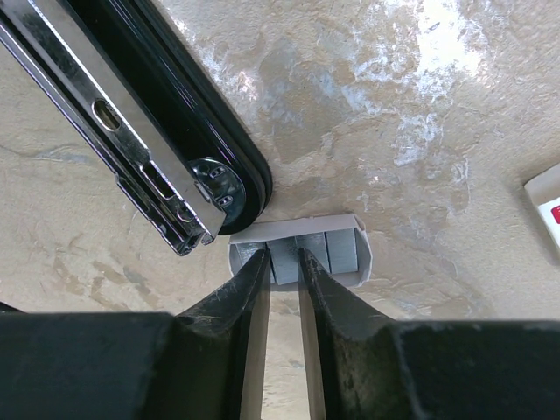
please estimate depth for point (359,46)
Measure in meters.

~0.113 m

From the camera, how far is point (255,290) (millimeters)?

~97 mm

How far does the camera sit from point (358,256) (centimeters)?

~15.4 cm

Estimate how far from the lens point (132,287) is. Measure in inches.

~7.2 in

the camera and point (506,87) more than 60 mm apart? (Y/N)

Y

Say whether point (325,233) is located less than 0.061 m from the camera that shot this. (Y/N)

N

